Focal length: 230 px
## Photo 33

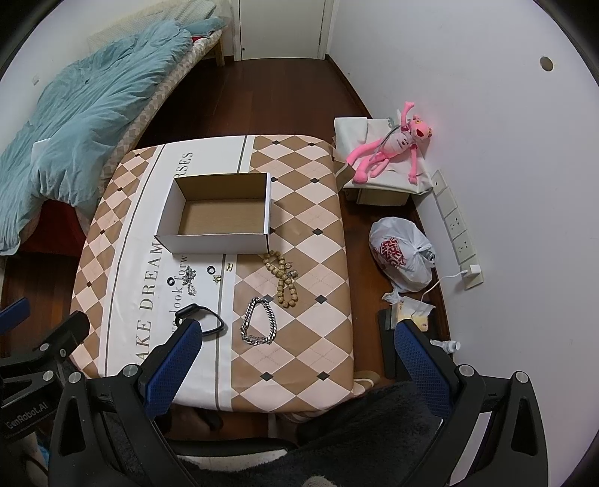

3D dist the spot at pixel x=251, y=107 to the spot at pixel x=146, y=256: 135 cm
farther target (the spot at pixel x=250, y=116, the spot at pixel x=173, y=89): The spot at pixel x=250, y=116
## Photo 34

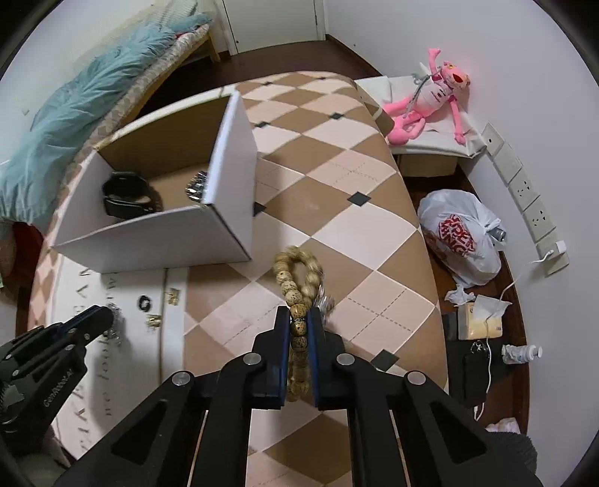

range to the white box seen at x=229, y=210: 12 cm
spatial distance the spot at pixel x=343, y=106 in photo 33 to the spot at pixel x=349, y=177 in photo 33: 115 cm
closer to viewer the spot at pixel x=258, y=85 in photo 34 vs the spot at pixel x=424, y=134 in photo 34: The spot at pixel x=258, y=85 in photo 34
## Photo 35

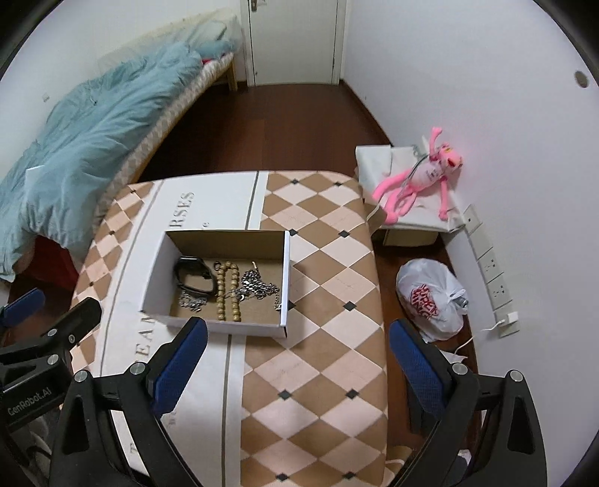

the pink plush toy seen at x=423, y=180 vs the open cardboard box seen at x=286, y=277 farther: The pink plush toy
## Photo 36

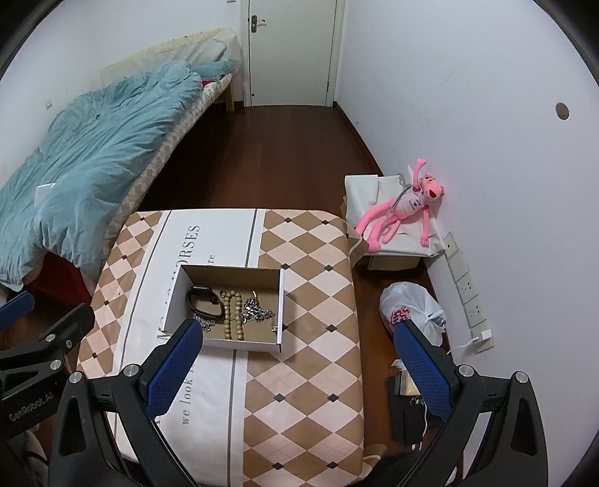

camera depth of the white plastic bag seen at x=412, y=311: 69 cm
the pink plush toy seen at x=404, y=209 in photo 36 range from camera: 83 cm
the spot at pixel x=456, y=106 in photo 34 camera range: 47 cm
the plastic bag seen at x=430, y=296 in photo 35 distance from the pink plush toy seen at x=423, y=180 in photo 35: 42 cm
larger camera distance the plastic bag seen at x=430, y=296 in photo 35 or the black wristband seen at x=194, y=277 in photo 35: The plastic bag
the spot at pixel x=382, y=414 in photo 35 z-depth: 23 cm
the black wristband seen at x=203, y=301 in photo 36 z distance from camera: 39 cm
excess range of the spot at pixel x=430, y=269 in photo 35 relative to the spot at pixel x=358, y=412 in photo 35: 46 cm
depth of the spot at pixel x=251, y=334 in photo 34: 14 cm
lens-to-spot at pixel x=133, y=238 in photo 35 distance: 37 cm
